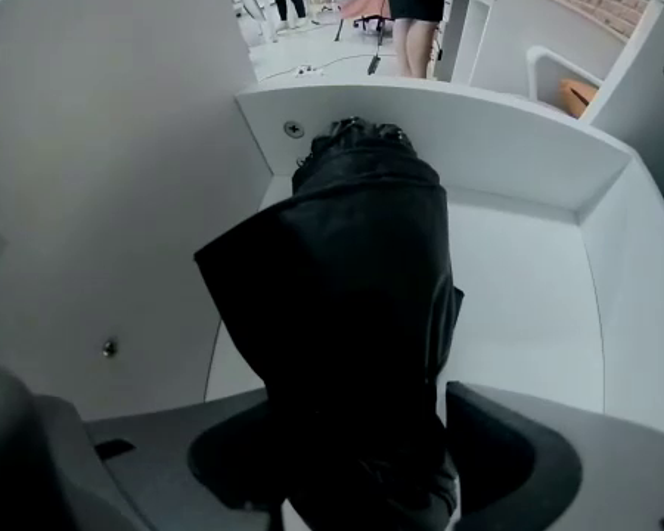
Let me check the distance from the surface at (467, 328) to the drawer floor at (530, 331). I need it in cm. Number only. 4.7
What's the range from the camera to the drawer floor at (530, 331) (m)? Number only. 0.108
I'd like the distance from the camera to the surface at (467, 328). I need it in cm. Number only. 12.0
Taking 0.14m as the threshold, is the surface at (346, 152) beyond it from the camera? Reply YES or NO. NO
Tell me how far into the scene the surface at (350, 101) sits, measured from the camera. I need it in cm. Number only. 11.8
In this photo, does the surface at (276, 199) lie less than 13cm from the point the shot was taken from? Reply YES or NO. NO
